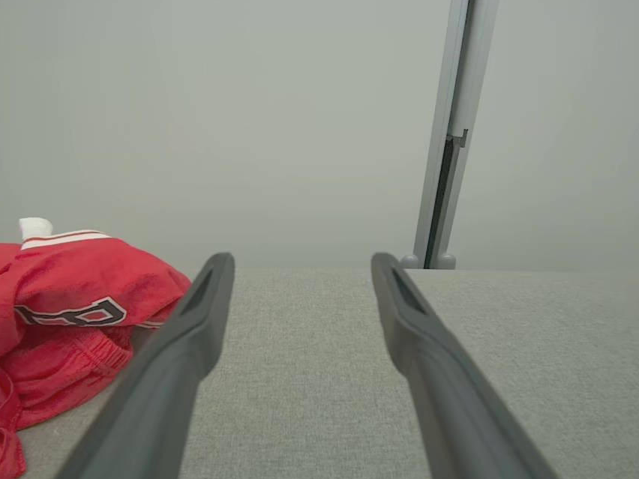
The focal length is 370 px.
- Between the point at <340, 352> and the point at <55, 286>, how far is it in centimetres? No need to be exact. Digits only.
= 22
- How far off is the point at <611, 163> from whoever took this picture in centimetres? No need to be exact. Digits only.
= 72
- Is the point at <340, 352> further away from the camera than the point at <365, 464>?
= yes
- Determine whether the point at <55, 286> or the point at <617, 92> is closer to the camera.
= point at <55, 286>
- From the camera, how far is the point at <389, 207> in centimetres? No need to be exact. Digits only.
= 74
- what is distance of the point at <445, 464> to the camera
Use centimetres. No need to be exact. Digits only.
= 6
